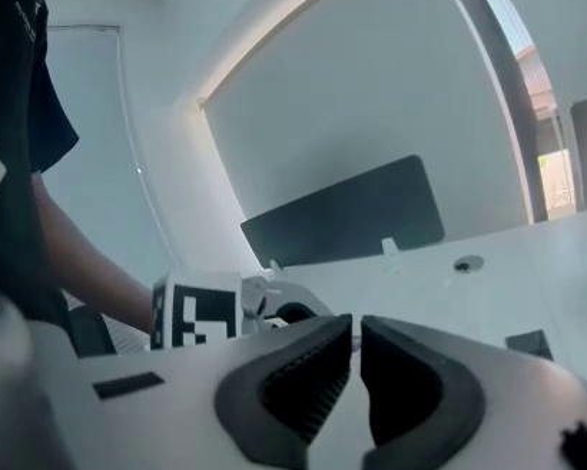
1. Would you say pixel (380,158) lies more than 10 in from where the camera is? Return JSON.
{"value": true}
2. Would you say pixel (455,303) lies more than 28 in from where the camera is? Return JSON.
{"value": false}
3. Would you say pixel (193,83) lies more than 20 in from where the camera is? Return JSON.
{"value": true}
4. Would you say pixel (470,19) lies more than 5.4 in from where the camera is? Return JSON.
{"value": true}
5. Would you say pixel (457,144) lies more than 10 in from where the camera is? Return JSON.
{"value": true}
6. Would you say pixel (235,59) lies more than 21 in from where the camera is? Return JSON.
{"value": true}
